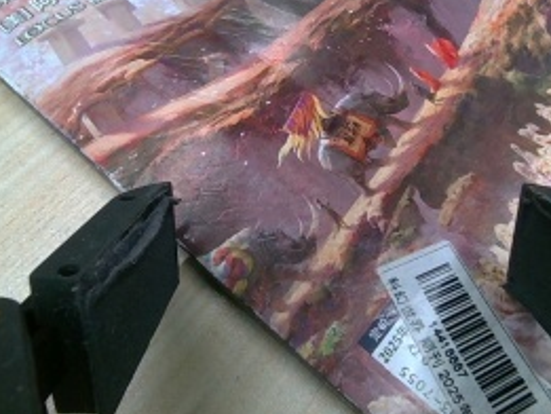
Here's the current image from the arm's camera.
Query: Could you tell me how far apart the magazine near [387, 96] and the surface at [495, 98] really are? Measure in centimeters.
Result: 3.2 centimeters
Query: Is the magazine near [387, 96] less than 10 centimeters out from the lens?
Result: no
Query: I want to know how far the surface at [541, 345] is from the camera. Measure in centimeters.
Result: 9.5 centimeters
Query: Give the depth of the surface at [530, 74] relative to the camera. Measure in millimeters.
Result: 131 millimeters
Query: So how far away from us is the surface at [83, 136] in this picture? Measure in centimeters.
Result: 11.8 centimeters
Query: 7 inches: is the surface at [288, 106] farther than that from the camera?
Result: no
